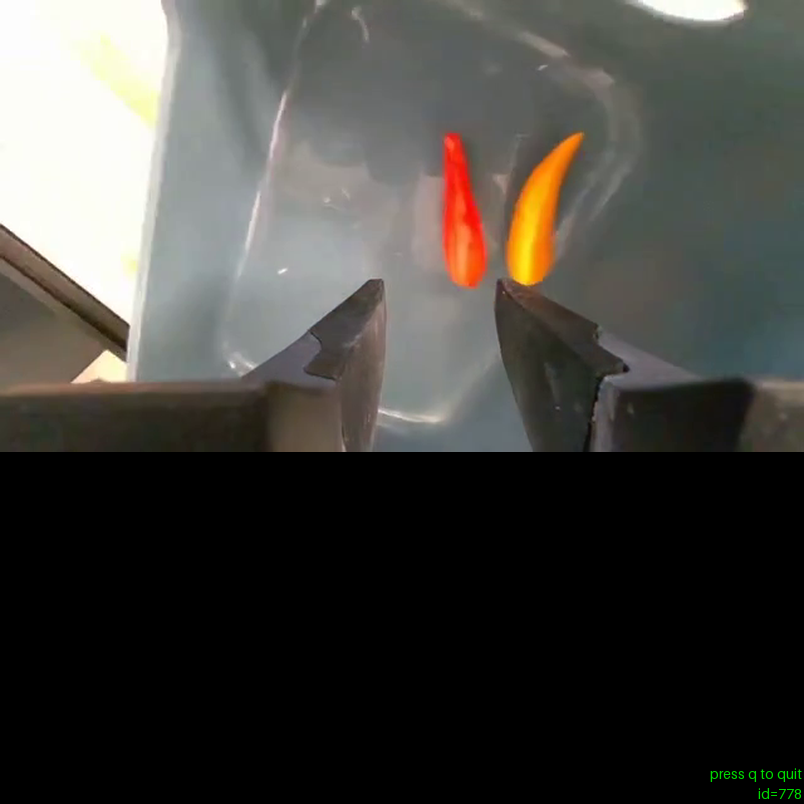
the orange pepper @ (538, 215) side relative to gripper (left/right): right
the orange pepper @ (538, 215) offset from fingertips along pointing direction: 0.04 m
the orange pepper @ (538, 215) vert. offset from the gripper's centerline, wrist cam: 0.01 m up
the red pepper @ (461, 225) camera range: 0.14 m
